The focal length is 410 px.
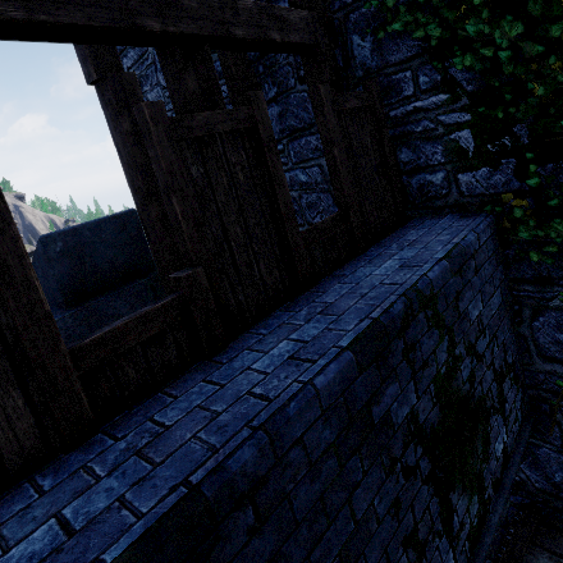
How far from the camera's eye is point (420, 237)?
165 inches

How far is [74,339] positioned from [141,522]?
4047mm

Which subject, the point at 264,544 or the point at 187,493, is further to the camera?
the point at 264,544

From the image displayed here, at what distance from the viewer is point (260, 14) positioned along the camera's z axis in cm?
375

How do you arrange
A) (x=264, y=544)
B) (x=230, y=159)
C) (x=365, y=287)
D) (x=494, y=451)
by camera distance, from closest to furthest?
1. (x=264, y=544)
2. (x=230, y=159)
3. (x=365, y=287)
4. (x=494, y=451)

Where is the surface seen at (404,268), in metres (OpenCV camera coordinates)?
(1.04, -0.13, 3.47)

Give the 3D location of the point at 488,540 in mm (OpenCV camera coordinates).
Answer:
(1821, 2256, 3865)

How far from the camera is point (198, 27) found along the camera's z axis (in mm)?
3169

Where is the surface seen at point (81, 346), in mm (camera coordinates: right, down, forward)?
(-1078, 336, 2250)

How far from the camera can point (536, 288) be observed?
4.46 meters

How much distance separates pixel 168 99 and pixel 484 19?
6.30 m

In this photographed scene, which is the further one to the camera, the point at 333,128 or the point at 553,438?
the point at 553,438

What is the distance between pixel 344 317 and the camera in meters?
2.86

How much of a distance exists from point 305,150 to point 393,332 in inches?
157

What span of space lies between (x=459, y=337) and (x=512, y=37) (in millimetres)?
2732

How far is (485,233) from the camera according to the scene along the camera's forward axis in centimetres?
412

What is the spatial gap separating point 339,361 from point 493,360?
256 cm

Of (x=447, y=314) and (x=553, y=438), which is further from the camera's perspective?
(x=553, y=438)

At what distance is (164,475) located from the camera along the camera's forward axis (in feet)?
6.10

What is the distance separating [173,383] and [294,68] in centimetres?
473

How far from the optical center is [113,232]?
18.7 feet

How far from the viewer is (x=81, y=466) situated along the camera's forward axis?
209 centimetres

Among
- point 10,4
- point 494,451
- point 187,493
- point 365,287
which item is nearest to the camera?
point 187,493
